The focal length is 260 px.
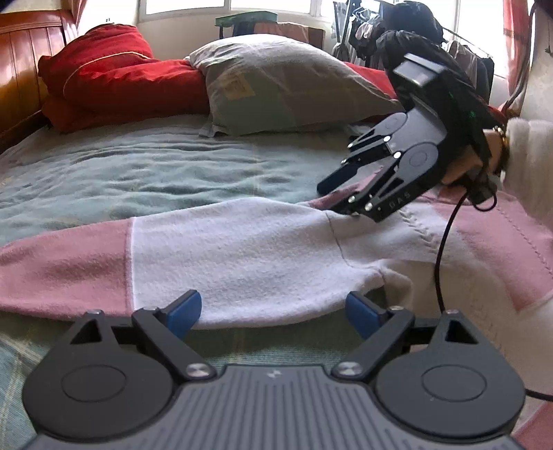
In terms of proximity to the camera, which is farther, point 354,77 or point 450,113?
point 354,77

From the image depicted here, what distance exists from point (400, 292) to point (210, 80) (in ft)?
1.90

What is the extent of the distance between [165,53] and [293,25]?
3.772 ft

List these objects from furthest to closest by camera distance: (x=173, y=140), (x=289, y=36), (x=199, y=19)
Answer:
1. (x=199, y=19)
2. (x=289, y=36)
3. (x=173, y=140)

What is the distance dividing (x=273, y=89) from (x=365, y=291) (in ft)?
1.46

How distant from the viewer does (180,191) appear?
0.28 m

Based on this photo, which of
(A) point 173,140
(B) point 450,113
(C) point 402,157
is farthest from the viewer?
(A) point 173,140

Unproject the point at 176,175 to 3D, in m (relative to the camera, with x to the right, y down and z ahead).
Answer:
(-0.126, -0.074, 0.314)

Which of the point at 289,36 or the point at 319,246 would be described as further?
the point at 289,36

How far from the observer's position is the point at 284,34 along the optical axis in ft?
4.26

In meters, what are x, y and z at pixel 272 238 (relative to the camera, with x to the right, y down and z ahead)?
(-0.001, 0.005, 0.216)

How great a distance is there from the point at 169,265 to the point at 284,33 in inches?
67.84

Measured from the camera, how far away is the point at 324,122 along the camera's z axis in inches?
19.42

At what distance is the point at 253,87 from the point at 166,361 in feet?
1.68

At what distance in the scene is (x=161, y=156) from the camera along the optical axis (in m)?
0.36

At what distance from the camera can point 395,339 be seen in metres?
0.07

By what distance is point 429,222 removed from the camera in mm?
260

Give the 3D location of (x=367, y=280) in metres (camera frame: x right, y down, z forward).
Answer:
(0.064, 0.033, 0.165)

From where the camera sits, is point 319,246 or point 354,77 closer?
point 319,246

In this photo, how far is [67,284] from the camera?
5.84 inches

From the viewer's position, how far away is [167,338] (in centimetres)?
7.3

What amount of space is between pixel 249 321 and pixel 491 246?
0.29m

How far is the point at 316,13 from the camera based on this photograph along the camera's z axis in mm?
1652
